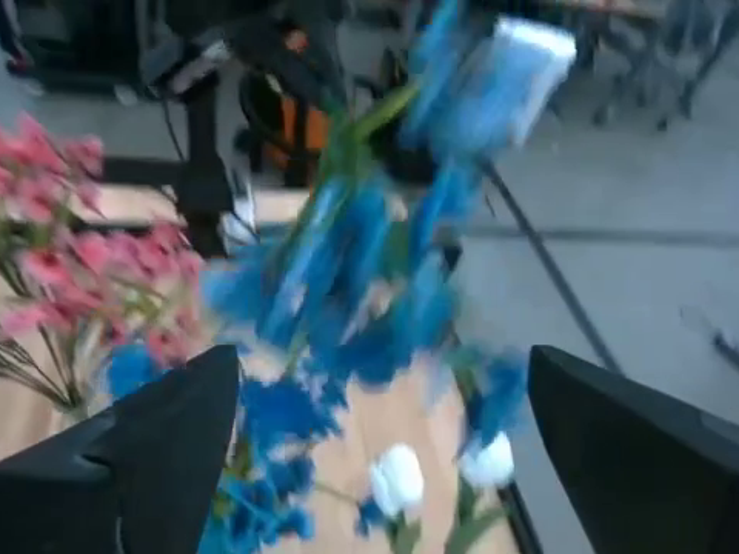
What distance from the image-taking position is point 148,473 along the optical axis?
2.49 inches

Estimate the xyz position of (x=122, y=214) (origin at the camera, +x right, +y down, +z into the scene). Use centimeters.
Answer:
(-41.4, -10.4, 80.1)

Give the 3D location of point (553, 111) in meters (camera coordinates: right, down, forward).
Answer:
(1.315, -1.193, 3.663)

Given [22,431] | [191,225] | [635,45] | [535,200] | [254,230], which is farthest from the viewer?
[635,45]

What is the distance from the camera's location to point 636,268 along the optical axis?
255.1 centimetres

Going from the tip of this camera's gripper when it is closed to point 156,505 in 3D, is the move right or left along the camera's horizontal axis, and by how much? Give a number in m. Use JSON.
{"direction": "left", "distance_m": 0.033}

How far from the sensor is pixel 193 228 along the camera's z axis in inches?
29.01

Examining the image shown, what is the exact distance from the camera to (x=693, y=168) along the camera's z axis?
3487mm

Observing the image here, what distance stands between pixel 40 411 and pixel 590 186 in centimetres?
306.0

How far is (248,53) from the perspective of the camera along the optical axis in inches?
11.30

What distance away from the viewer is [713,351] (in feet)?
7.336

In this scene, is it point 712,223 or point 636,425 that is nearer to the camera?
point 636,425

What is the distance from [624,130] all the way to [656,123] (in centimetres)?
40.9

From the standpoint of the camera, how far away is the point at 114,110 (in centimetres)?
248.2

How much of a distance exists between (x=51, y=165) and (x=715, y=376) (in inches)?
97.66

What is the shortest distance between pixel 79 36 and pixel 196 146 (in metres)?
2.417

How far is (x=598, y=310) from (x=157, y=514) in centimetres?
242.8

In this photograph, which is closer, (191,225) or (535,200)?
(191,225)

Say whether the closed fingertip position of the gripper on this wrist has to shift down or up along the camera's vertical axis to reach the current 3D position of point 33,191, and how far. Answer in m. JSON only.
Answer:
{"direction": "up", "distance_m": 0.084}

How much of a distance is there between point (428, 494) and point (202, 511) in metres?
0.581

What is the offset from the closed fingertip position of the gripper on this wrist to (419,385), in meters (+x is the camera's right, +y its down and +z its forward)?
(0.067, 0.137, 0.610)

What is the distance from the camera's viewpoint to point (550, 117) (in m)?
3.588

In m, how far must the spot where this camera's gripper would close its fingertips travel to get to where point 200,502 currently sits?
0.046

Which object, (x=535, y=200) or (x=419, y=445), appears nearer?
(x=419, y=445)

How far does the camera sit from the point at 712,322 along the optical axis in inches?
93.57

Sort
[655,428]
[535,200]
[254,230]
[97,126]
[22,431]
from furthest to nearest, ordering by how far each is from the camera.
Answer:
[535,200], [97,126], [254,230], [22,431], [655,428]

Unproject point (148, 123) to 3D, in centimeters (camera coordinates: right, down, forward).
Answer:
(-113.8, -78.7, 246.9)
